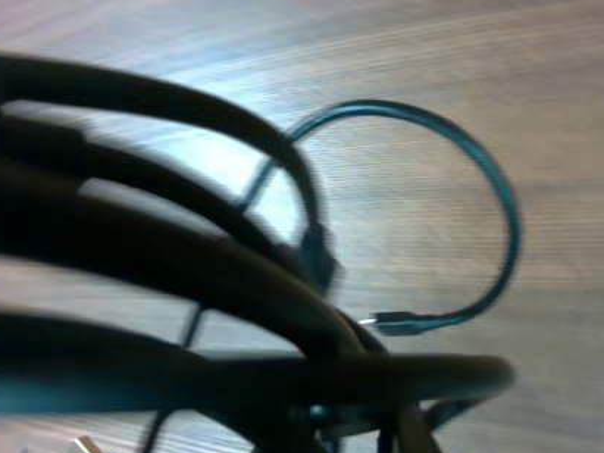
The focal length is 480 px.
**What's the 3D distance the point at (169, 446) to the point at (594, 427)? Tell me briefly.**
approx 306 millimetres

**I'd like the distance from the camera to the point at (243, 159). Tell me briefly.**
The depth is 336 millimetres.

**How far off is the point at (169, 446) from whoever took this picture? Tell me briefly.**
Around 383 millimetres.

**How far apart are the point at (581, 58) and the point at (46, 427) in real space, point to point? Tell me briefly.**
approx 512 millimetres

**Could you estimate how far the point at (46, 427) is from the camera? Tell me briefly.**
Approximately 452 millimetres.

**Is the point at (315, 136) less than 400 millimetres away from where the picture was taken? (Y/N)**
Y

